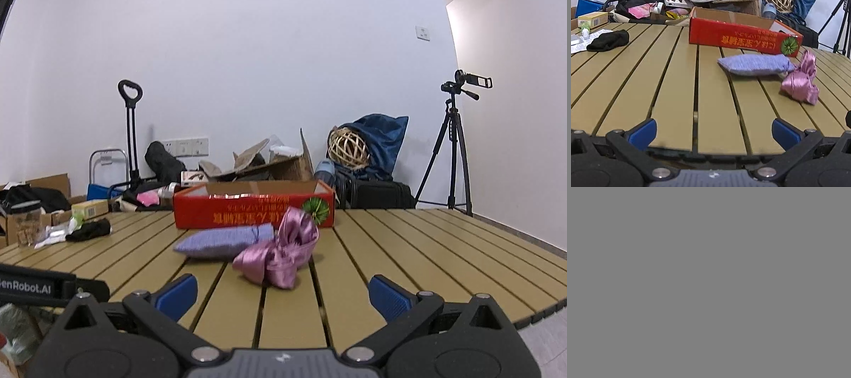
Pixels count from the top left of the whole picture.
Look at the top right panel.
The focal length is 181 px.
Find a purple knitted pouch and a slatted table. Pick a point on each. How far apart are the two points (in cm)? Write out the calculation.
Purple knitted pouch: pixel (756, 64), depth ≈ 32.6 cm
Slatted table: pixel (672, 82), depth ≈ 29.8 cm
Gap across the image ≈ 15.0 cm
Depth gap = 32.6 - 29.8 = 2.8 cm
Total distance = √(gap across the image² + depth gap²) = √(15.0² + 2.8²) = 15.3 cm
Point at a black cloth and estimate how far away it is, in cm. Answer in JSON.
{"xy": [609, 40], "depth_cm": 38.1}
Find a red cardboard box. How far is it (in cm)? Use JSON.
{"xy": [740, 36], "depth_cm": 47.9}
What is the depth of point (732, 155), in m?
0.182
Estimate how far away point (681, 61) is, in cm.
37.9
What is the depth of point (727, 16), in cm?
67.6
